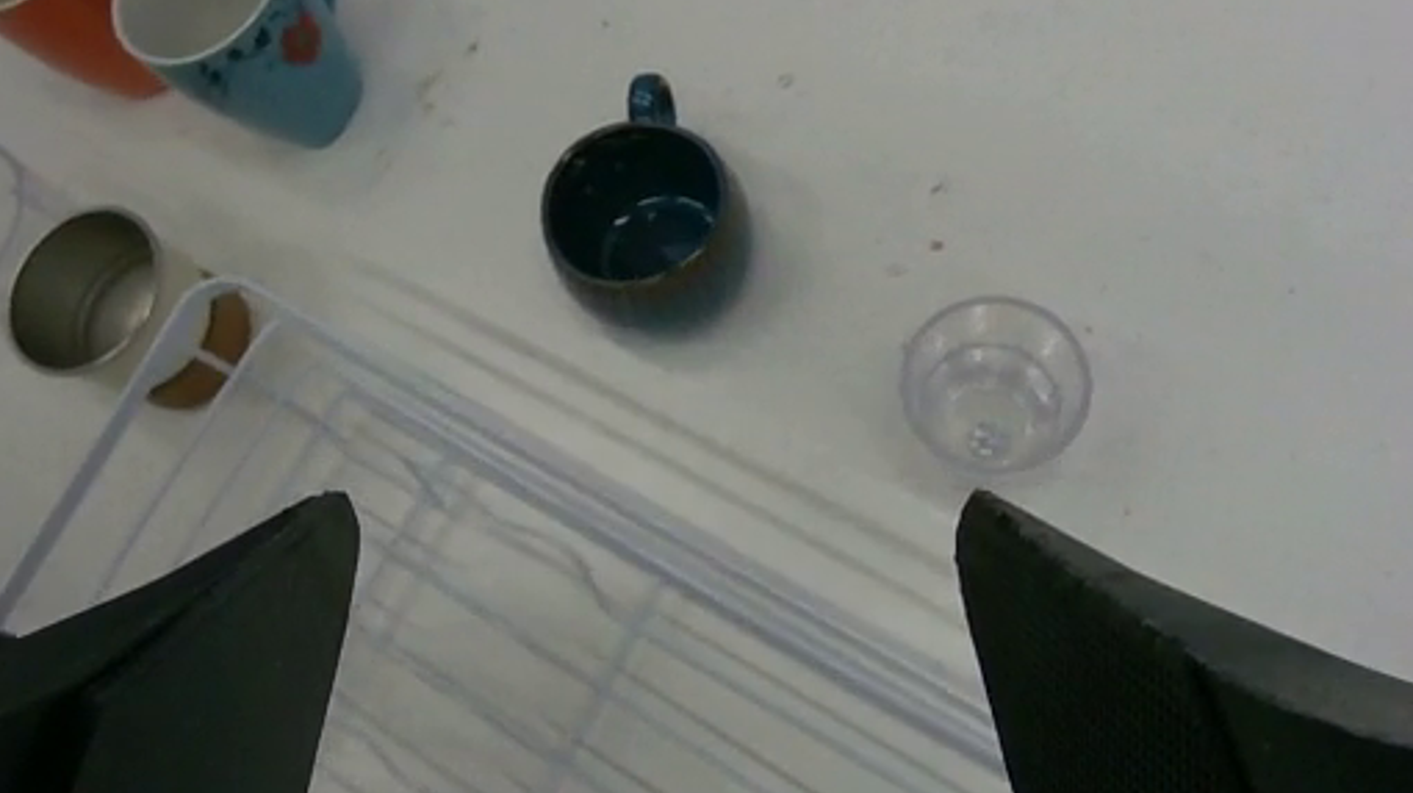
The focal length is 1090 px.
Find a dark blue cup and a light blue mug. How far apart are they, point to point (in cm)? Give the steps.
Dark blue cup: pixel (641, 212), depth ≈ 48.9 cm
Light blue mug: pixel (223, 9), depth ≈ 50.4 cm
Gap across the image ≈ 21.7 cm
Depth gap = 50.4 − 48.9 = 1.5 cm
Total distance = √(gap across the image² + depth gap²) = √(21.7² + 1.5²) = 21.8 cm
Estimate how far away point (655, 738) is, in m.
0.431
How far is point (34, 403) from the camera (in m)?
0.549
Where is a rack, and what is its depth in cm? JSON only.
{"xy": [621, 777], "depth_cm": 42.9}
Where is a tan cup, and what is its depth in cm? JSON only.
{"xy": [98, 286], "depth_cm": 51.0}
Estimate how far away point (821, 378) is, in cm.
45.8
